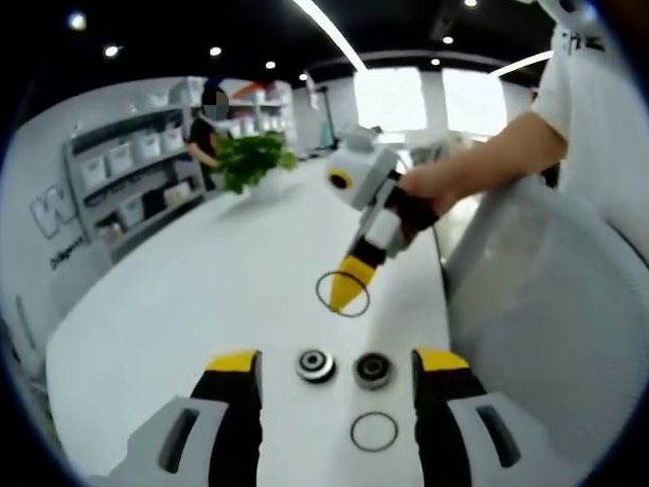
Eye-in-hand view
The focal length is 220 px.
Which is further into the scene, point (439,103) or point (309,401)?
Point (439,103).
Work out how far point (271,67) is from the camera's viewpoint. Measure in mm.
About 3474 millimetres.
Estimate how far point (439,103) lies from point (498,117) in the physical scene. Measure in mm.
About 1440 millimetres.
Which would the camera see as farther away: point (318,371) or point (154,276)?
Point (154,276).
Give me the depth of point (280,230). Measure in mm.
About 584 millimetres.
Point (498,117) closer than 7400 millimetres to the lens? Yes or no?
Yes.
